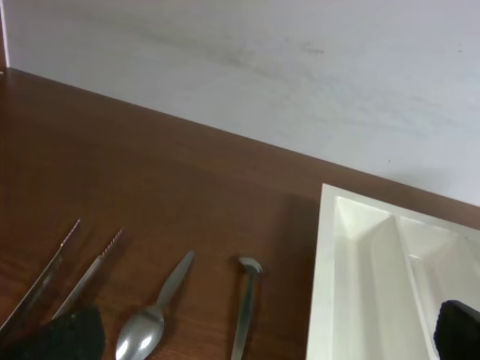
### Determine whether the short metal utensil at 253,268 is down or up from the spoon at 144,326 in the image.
up

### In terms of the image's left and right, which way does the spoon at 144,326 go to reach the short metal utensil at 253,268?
right

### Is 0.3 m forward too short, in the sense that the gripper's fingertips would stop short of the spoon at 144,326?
nope

